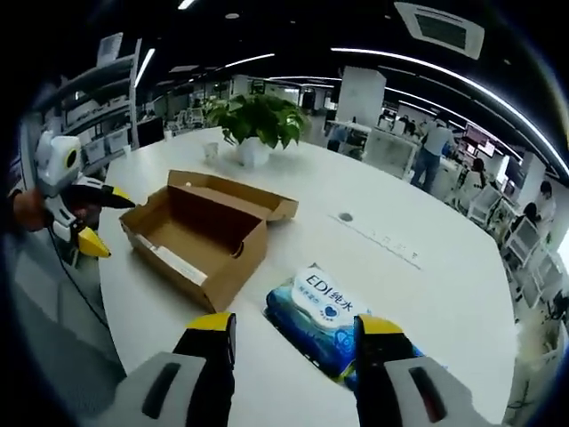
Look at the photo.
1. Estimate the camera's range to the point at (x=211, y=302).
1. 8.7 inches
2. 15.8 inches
1
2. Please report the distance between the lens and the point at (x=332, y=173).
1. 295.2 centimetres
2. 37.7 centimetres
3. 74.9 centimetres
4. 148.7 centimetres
3
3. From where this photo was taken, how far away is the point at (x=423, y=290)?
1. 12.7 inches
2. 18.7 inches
1
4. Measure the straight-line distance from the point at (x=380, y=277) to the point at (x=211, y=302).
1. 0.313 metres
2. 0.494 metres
1
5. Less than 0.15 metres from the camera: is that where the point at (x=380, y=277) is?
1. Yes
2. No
2
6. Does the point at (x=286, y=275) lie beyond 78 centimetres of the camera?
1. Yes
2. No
2
